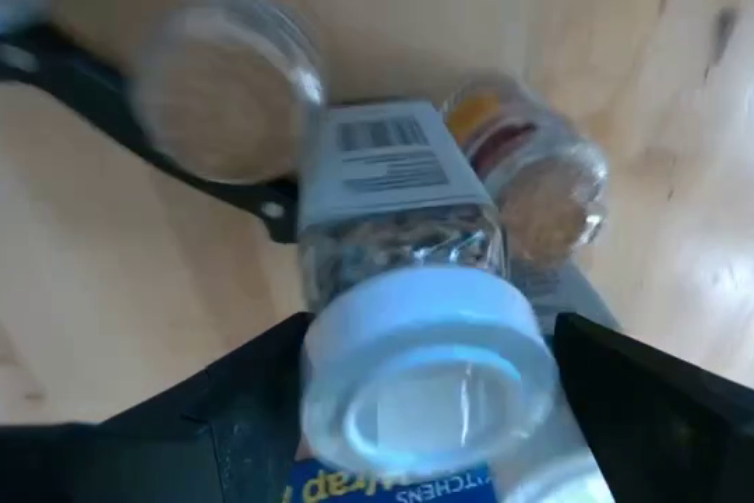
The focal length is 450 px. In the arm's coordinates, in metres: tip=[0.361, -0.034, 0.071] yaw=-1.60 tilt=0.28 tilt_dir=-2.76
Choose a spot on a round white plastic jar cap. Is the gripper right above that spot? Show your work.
Round white plastic jar cap: pixel (432, 370)
Spot straight below the gripper: (438, 329)
Offset right in the picture ≈ -0.008 m
Offset up in the picture ≈ 0.020 m, after correcting for the viewing angle (in raw pixels, the point is below the landing spot)
Picture right, in the arm's axes = (cos(yaw), sin(yaw)) = (cos(-1.60), sin(-1.60)) = (-0.029, -1.000)
Picture up, in the arm's axes = (-sin(yaw), cos(yaw)) = (1.000, -0.029)
Move = offset right × picture right + offset up × picture up = -0.008 × (-0.029, -1.000) + 0.020 × (1.000, -0.029) = (0.020, 0.007) m
New position = tip + move = (0.361, -0.034) + (0.020, 0.007) = (0.381, -0.027) m
Distance to move = √(0.020² + 0.007²) = 0.021 m
Lined up (within 0.02 m)? 0.021 ≥ 0.02, so no
